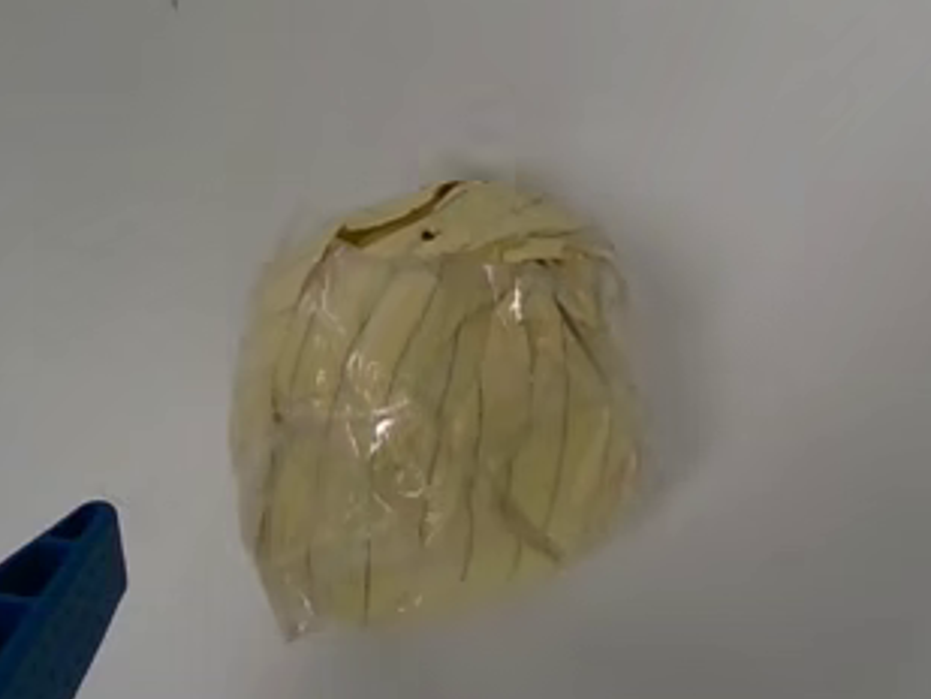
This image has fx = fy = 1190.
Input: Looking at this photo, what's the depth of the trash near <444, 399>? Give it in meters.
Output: 0.153 meters.
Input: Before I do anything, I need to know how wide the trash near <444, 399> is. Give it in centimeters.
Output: 5.8 centimeters.
